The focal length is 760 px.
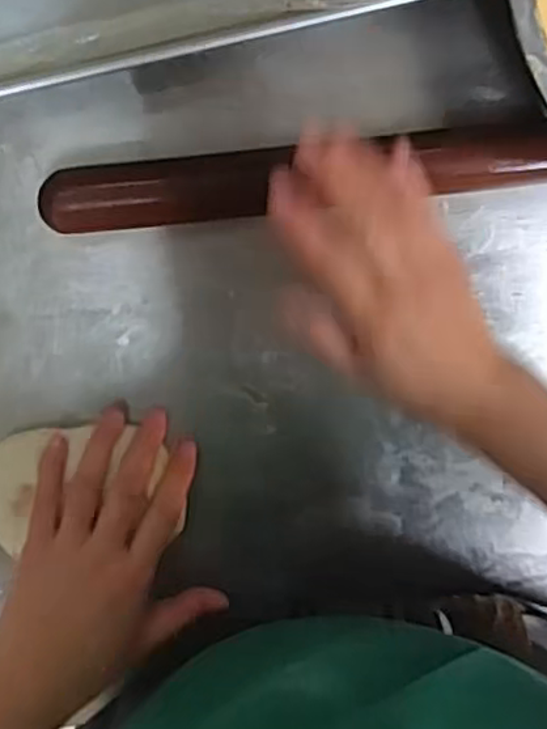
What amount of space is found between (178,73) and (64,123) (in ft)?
0.253

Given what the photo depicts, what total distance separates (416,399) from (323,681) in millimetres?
134

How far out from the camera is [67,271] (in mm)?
475

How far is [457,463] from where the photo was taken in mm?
524

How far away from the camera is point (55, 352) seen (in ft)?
1.600

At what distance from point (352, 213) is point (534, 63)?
127 mm

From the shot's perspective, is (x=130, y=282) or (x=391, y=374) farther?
(x=130, y=282)

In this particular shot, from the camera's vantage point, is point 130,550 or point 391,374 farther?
point 130,550

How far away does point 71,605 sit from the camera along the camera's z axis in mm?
454

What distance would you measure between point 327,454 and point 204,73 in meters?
0.258

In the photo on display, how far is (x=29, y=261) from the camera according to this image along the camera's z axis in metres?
0.471

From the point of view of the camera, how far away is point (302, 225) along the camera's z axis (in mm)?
371

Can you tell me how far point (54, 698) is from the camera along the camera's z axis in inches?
17.52

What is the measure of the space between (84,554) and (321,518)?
0.156 m

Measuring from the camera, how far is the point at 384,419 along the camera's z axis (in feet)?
1.680

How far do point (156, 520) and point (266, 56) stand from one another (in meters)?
0.287

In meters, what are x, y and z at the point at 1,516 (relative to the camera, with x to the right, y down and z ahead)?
(-0.168, 0.089, 0.489)

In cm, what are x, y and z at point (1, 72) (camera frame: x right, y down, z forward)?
(-16.1, -17.2, 41.9)

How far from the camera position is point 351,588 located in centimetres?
53.1

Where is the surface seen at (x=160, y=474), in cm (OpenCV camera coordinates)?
(-6.9, 6.2, 47.9)
